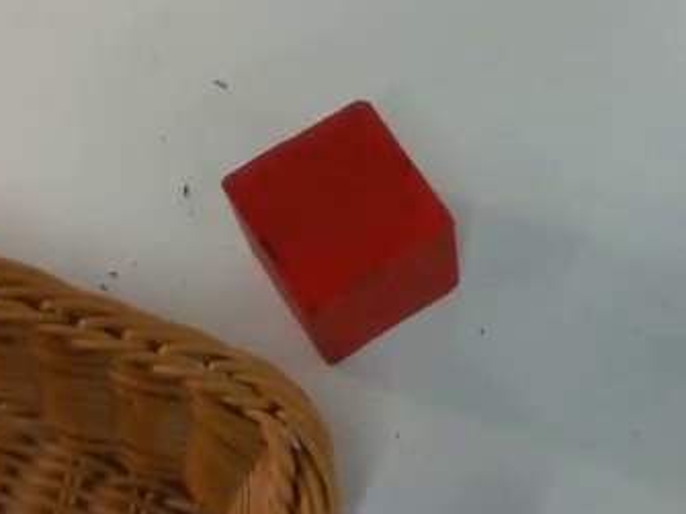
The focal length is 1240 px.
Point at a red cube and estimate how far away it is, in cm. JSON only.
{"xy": [353, 236], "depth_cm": 34.1}
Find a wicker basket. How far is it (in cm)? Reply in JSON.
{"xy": [56, 506], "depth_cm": 35.8}
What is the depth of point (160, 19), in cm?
42.8
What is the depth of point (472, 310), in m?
0.39
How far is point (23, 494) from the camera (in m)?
0.36
